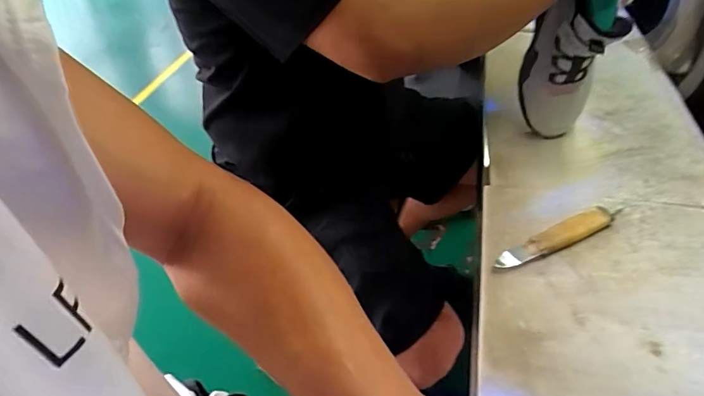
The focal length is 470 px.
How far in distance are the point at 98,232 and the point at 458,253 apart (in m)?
1.375

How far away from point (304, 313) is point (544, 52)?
0.520 m

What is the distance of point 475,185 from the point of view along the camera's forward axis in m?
1.032

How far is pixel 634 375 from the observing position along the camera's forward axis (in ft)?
1.377

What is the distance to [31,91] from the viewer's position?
0.211m

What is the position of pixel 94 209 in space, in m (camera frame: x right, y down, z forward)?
(-0.138, 0.006, 0.254)

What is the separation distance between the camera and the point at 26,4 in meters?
0.201

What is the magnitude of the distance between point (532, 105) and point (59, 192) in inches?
23.67

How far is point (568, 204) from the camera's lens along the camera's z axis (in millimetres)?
577

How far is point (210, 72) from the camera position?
656 mm

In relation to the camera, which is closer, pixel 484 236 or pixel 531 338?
pixel 531 338

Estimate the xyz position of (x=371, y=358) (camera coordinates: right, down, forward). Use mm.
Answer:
(12, 96, 283)

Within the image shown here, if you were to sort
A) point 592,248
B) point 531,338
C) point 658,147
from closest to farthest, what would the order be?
point 531,338 → point 592,248 → point 658,147

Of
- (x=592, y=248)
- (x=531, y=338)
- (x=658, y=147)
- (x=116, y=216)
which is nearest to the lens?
(x=116, y=216)

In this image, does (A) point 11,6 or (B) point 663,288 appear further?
(B) point 663,288

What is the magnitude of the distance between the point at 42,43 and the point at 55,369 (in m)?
0.140

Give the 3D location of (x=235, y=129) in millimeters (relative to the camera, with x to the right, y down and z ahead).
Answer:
(-177, -105, 726)

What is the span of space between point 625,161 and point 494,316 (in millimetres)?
347

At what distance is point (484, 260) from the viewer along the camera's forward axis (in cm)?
52.3

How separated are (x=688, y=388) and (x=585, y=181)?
278 mm

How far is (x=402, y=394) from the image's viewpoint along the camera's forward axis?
27.1cm

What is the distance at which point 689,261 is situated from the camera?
20.29 inches

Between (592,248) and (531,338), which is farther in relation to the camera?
(592,248)
